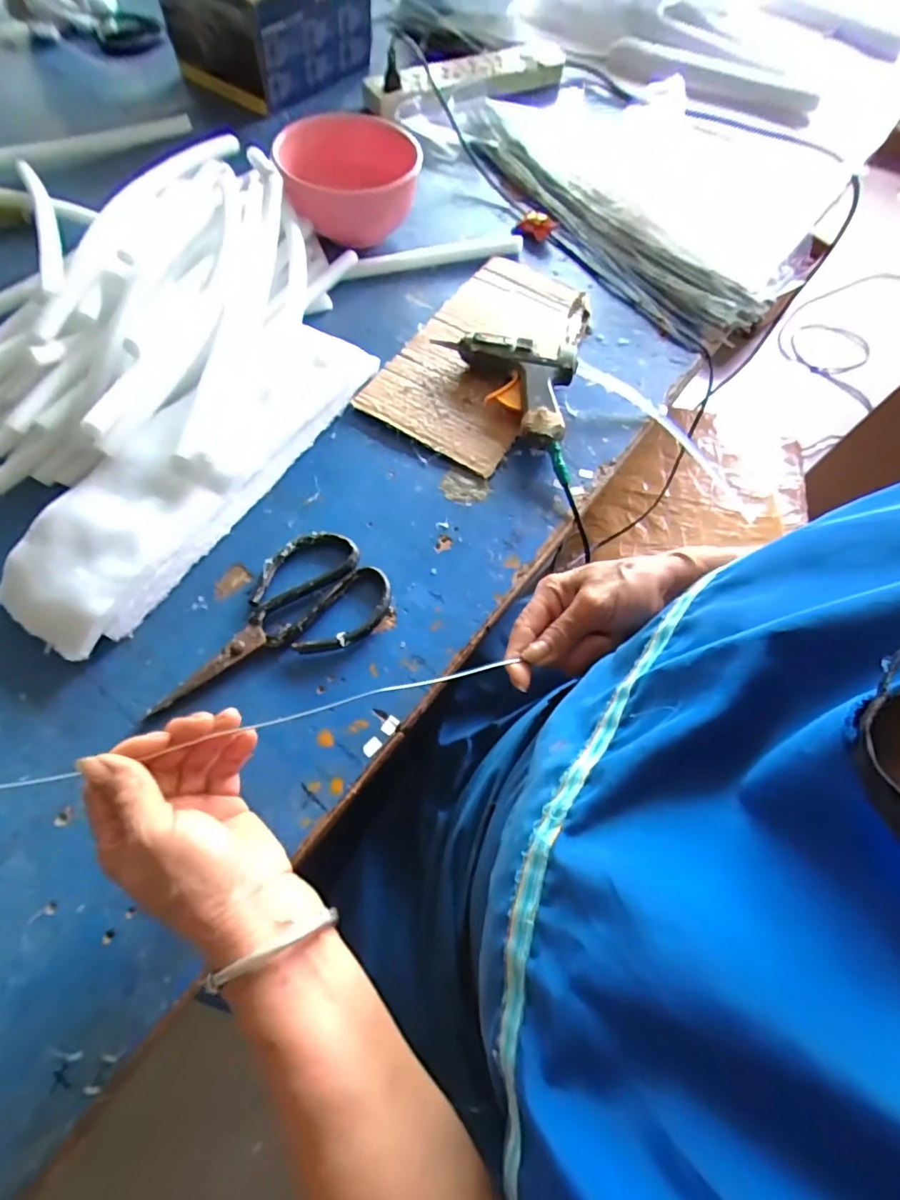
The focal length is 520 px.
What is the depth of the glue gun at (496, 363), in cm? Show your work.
Edge pixels: (447, 348), (574, 348)
True span ≈ 11.8 cm
Apparent span = 574 - 447 = 127 px
Distance = focal length * true span / apparent span = 520 * 11.8 / 127 = 48.3 cm
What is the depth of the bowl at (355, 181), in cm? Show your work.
Edge pixels: (272, 157), (422, 157)
True span ≈ 16.9 cm
Apparent span = 422 - 272 = 150 px
Distance = focal length * true span / apparent span = 520 * 16.9 / 150 = 58.6 cm
